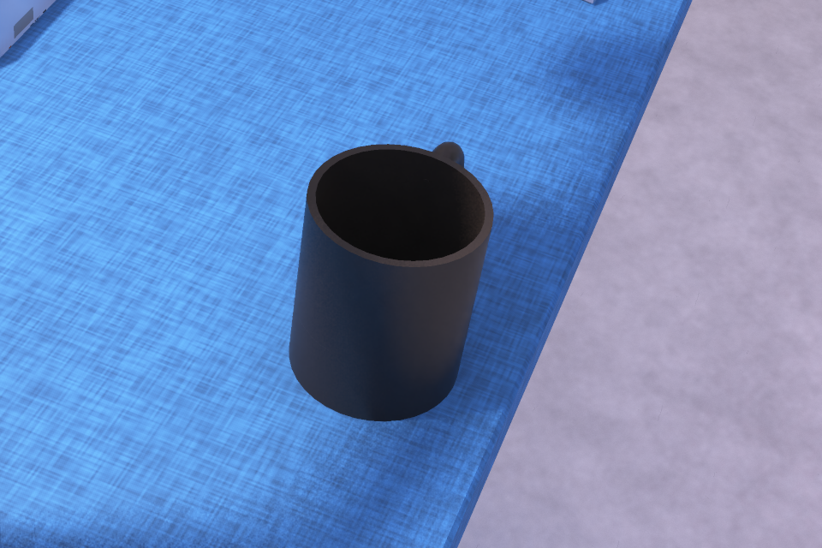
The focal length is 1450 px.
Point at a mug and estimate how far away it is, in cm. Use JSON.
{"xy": [378, 306], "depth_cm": 49.1}
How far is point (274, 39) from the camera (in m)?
0.699
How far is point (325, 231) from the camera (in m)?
0.486
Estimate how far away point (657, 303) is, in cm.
152.5
